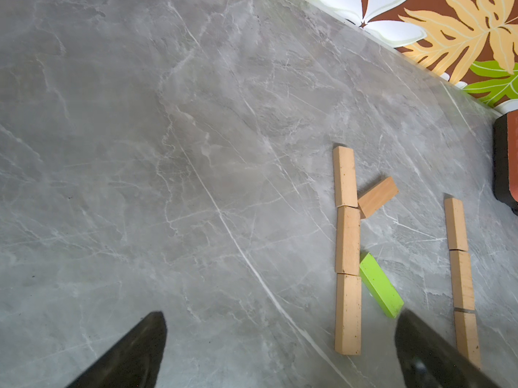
how far left-right is the lime-green block at (374,277) relative to the hand
[metres] Looks like 0.115 m right.
how far do I still have to push forward to be even with the lime-green block at (374,277)
[metres] 0.157 m forward.
